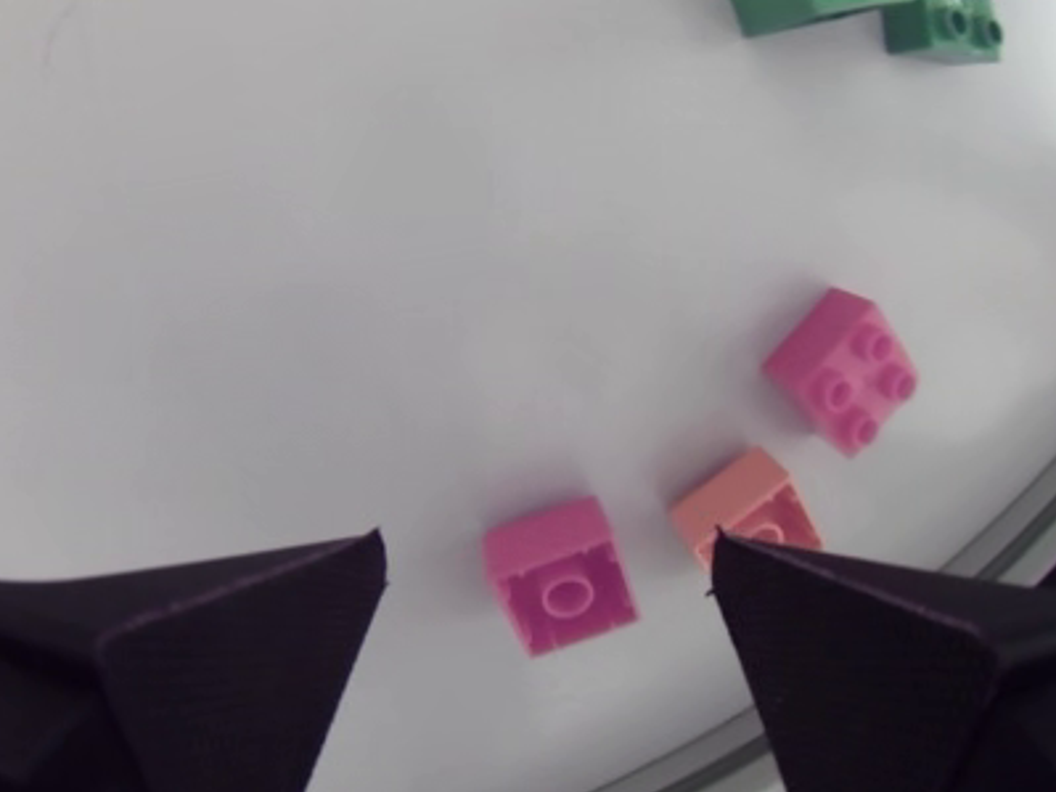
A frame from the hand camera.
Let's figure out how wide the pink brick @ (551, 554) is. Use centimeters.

Approx. 3.1 centimeters.

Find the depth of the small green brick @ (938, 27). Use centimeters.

Approx. 10.7 centimeters.

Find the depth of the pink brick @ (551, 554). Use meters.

Approx. 0.136 meters.

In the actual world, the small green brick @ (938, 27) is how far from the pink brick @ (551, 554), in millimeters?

Approx. 165 millimeters.

